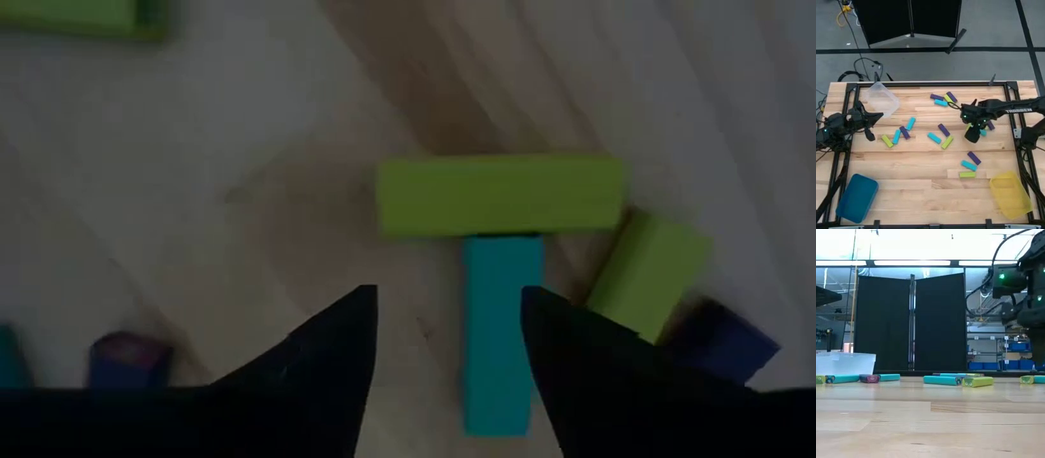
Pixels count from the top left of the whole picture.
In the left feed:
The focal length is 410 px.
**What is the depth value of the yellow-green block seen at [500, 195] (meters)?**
0.126 meters

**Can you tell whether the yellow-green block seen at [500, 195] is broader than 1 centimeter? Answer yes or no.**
Yes

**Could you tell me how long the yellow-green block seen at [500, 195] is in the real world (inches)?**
3.0 inches

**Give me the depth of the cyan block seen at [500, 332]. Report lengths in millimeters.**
138 millimeters

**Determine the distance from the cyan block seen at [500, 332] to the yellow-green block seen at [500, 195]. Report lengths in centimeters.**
4.7 centimeters

